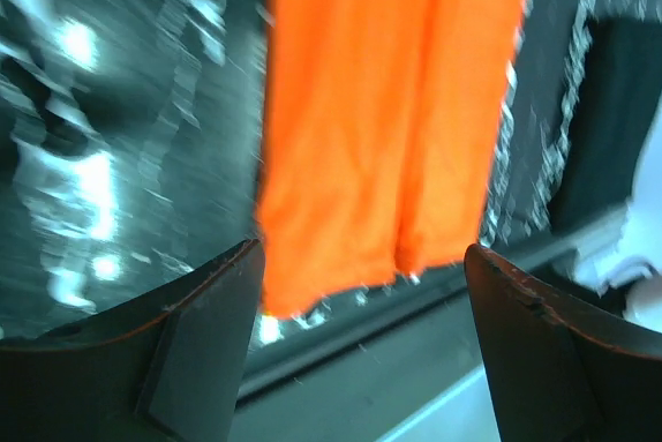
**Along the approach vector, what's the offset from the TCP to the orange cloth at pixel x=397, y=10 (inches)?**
7.0 inches.

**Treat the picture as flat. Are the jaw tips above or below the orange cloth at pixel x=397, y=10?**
Below.

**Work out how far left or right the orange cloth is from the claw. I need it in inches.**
0.7 inches to the right.

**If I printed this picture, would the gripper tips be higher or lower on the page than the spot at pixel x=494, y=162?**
Lower.

